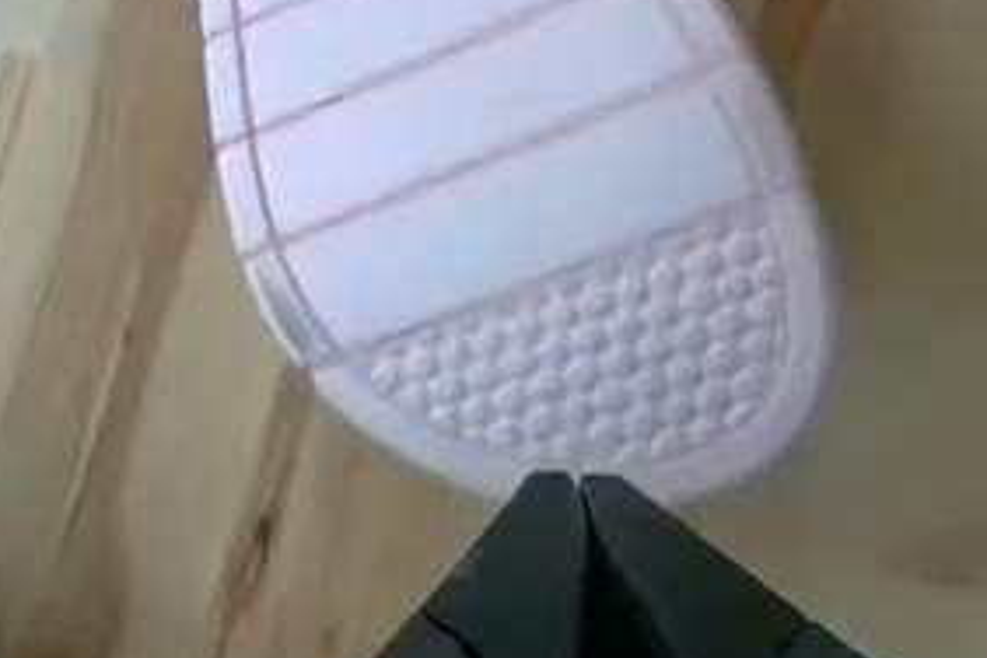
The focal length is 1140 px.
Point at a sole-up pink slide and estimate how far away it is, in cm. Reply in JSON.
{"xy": [526, 218], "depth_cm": 20.2}
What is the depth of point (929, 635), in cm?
24.5
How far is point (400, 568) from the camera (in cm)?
26.8
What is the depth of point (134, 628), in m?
0.279
